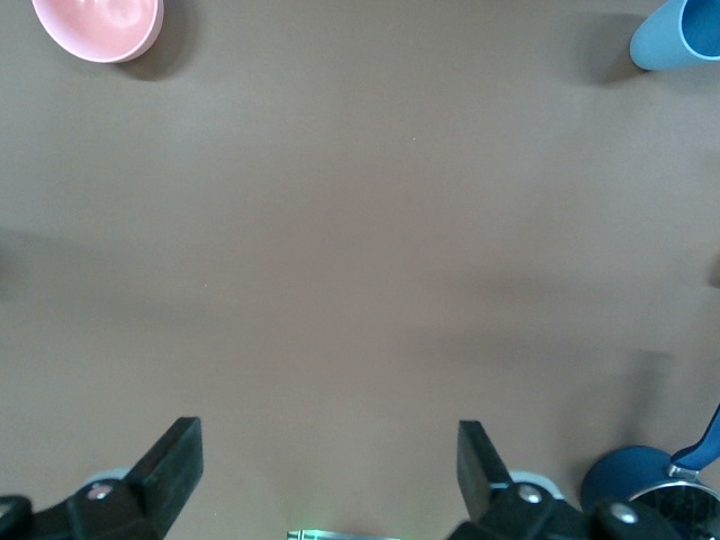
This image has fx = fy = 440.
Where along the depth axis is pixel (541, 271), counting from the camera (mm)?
578 millimetres.
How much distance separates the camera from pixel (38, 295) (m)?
0.602 metres.
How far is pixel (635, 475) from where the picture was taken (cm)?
58.7 centimetres.
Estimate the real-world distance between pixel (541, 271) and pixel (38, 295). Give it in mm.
692 millimetres.
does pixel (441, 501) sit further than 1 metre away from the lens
No.
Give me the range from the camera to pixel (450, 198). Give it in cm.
55.7 centimetres.
